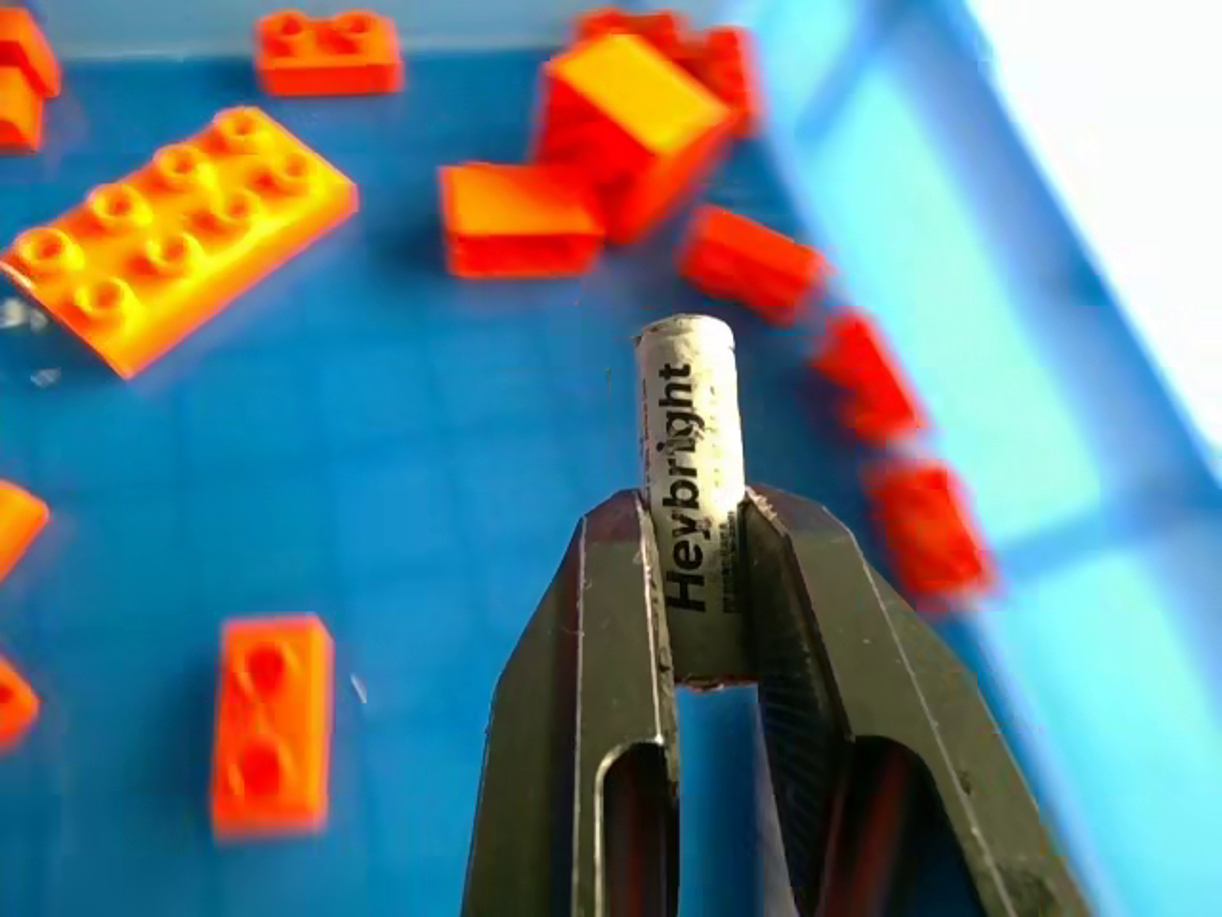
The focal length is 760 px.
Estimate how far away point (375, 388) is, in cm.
15.9
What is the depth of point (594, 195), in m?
0.172
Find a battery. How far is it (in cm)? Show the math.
Location: (684, 352)
Endpoints: (646, 502), (743, 495)
Span in the image = √((743 - 646)² + (502 - 495)²) = 97 px
Physical span ≈ 1.2 cm
Distance = focal length · physical span / span in the image = 760 · 1.2 / 97 = 9.4 cm
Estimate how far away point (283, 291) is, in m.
0.163
